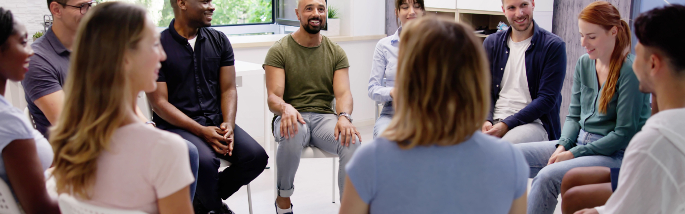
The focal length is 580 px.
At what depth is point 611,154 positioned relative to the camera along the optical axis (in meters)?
2.20

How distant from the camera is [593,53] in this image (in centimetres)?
223

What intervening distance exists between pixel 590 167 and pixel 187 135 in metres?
1.64

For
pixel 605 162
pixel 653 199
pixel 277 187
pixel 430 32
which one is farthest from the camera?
pixel 277 187

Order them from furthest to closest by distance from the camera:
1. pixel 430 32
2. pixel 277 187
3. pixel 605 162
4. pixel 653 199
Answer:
pixel 277 187, pixel 605 162, pixel 653 199, pixel 430 32

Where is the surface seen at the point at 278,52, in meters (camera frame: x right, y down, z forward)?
(-0.32, -0.27, 2.87)

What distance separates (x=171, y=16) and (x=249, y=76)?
103 centimetres

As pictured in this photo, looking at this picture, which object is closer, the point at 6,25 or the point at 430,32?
the point at 430,32

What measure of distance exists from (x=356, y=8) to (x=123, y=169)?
3.66m

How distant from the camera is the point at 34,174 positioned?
1.44 meters

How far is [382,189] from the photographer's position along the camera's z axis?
3.69 ft

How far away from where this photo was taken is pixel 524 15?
2.69 metres

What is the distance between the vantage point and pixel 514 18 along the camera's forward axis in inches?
106

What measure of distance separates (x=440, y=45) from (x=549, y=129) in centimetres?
183

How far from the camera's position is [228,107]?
2.73m

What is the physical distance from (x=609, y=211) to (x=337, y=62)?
1.76 meters

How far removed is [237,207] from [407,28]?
7.10 ft

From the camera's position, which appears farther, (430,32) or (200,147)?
(200,147)

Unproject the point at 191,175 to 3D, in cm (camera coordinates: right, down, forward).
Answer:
(-32, 15, 124)

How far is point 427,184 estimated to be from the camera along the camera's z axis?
3.62 feet

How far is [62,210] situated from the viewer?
1.31 m

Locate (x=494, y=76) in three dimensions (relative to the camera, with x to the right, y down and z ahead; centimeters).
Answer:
(73, -15, 279)
